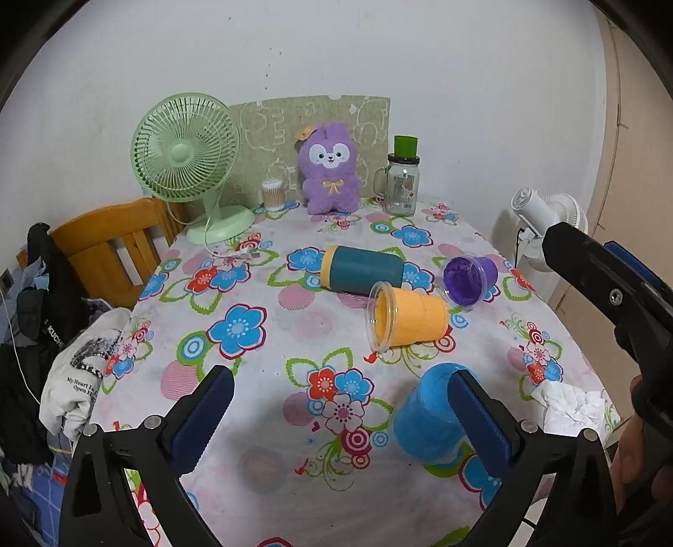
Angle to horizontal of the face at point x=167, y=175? 79°
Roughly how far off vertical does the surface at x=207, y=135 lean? 0°
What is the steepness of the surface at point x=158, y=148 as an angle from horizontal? 78°
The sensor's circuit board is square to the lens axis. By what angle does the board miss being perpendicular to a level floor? 36°
